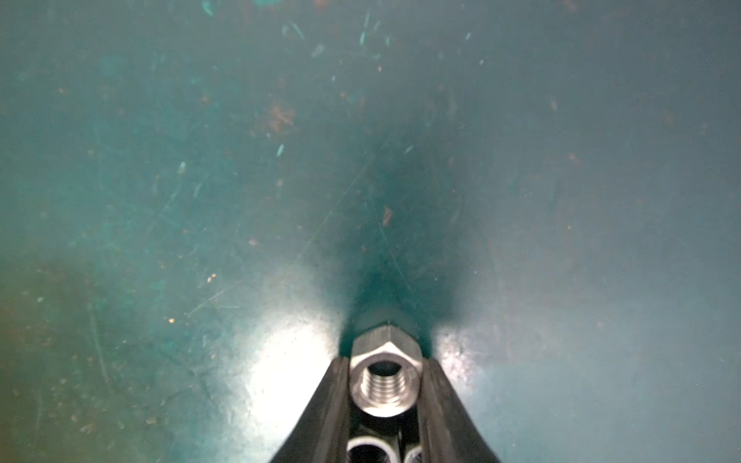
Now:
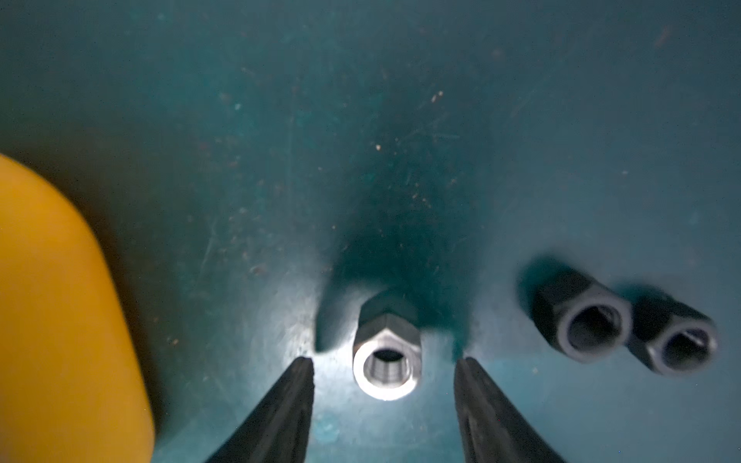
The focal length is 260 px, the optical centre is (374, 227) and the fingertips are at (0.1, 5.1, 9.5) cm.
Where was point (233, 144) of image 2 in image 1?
[43, 329]
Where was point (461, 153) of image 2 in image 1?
[244, 318]
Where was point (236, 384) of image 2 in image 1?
out of view
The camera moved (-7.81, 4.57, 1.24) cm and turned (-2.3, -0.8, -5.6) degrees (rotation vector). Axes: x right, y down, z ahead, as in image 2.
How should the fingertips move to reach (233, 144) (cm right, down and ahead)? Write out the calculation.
Same point in image 1: (43, 329)
Lens distortion: small
With the camera's turn undone = (43, 329) rotated by (2.3, 0.8, 5.6) degrees = (49, 284)
Shift in x = 49 - 233 = -184 px
Pixels from centre = 49 - 374 = -325 px
Depth = (focal length · move right - pixels from centre · move ahead) / shift = (260 · (-7.81) - (-325) · 1.24) / (-184) = (-2030.6 - (-403)) / (-184) = -1627.6 / (-184) = 8.8 cm
Right of the camera ≈ -4.8 cm
Down from the camera ≈ -2.6 cm
Offset = (right, down, depth) - fingertips = (-4.8, -2.6, 8.8) - (0.1, 5.1, 9.5) = (-4.9, -7.7, -0.7) cm
Would the fingertips close on that exact spot? no
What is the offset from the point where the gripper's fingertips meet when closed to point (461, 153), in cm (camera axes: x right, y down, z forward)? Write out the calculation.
Same point in image 1: (244, 318)
Lens distortion: small
With the camera's turn undone = (244, 318) rotated by (2.3, 0.8, 5.6) degrees = (242, 293)
Shift in x = 242 - 461 = -219 px
Pixels from centre = 242 - 374 = -132 px
Depth = (focal length · move right - pixels from centre · move ahead) / shift = (260 · (-7.81) - (-132) · 1.24) / (-219) = (-2030.6 - (-163.68)) / (-219) = -1866.92 / (-219) = 8.5 cm
Right of the camera = (x - centre x) · depth / focal length = (461 - 374) · 8.5 / 260 = 2.8 cm
Down from the camera = (y - centre y) · depth / focal length = (153 - 227) · 8.5 / 260 = -2.4 cm
Offset = (right, down, depth) - fingertips = (2.8, -2.4, 8.5) - (0.1, 5.1, 9.5) = (2.7, -7.5, -1.0) cm
Would the fingertips close on that exact spot? no
